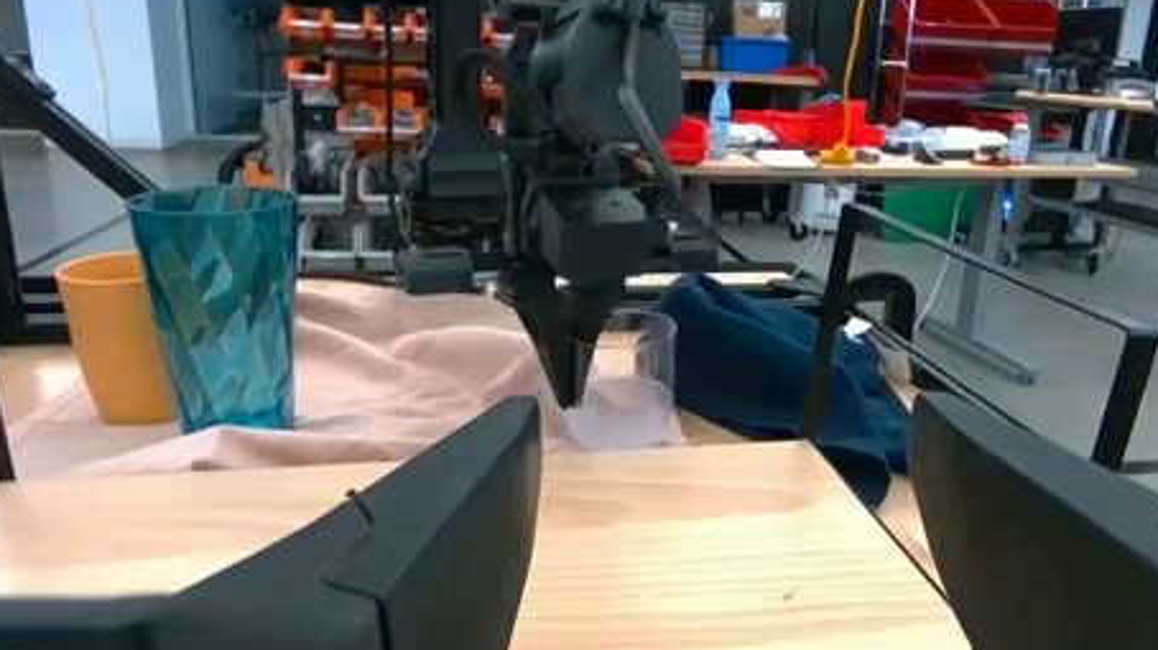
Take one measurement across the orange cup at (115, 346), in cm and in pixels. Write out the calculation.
Physical size ≈ 11.3 cm
Edge pixels: (94, 255), (134, 423)
Size in pixels = √((134 - 94)² + (423 - 255)²) = 173 px
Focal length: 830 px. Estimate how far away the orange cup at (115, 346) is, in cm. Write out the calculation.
Depth = focal length × physical size / size in pixels = 830 × 11.3 / 173 = 54.2 cm
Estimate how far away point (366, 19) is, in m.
2.133
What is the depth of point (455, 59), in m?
0.643
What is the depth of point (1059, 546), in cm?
7.3
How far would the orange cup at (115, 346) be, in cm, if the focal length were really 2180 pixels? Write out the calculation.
Depth = focal length × physical size / size in pixels = 2180 × 11.3 / 173 = 142.4 cm
